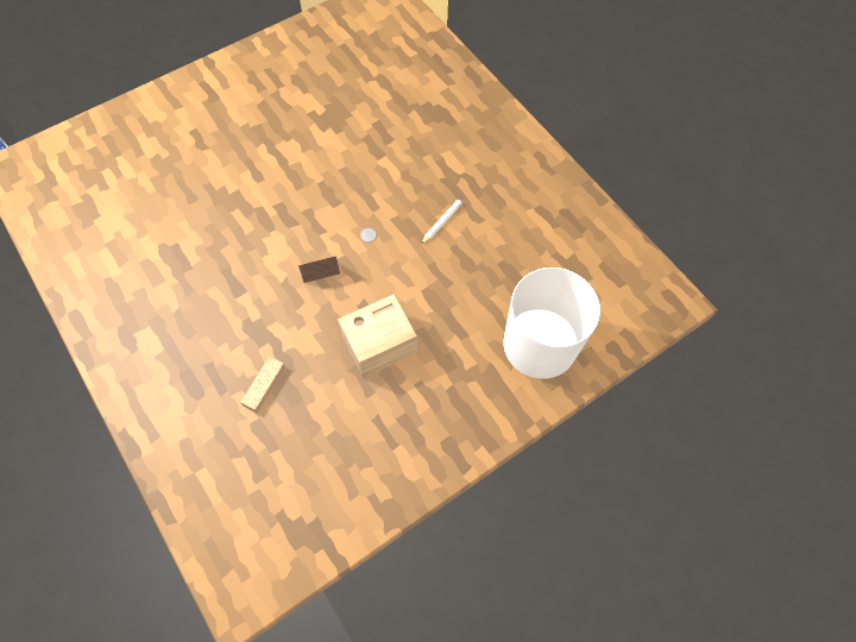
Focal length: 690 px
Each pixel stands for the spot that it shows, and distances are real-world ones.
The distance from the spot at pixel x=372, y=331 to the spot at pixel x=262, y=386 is 17.2 centimeters.
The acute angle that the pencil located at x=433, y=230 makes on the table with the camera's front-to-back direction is 37°.
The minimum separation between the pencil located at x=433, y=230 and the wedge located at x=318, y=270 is 13.2 centimeters.
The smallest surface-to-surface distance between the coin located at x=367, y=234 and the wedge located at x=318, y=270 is 5.4 centimeters.
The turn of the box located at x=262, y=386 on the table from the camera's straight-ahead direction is 25°.
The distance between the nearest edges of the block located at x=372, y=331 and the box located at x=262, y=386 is 9.0 centimeters.
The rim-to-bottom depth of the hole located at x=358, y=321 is 1.2 centimeters.
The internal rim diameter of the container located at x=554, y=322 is 11.1 centimeters.
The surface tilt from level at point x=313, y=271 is 90°.
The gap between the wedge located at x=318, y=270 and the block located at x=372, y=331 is 9.7 centimeters.
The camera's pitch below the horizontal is 65°.
